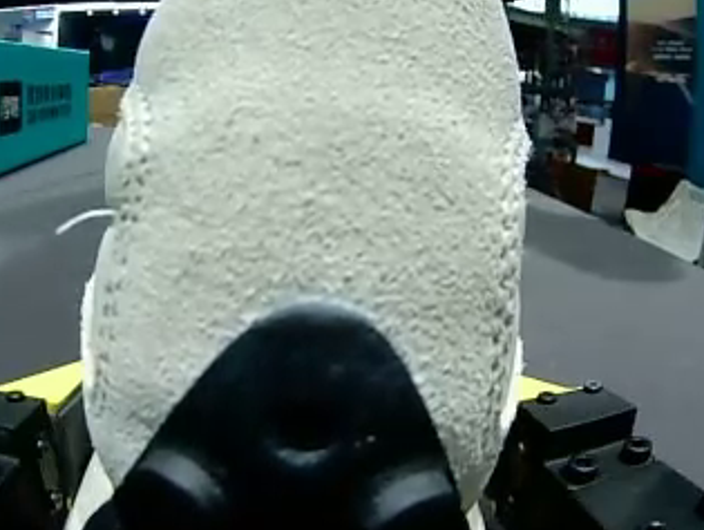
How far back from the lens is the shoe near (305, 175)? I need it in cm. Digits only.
6.2
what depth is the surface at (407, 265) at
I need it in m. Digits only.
0.062
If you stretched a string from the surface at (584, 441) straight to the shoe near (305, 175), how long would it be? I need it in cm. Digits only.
6.7
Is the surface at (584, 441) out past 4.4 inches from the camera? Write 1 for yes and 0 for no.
0
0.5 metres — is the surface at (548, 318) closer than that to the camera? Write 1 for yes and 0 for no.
1
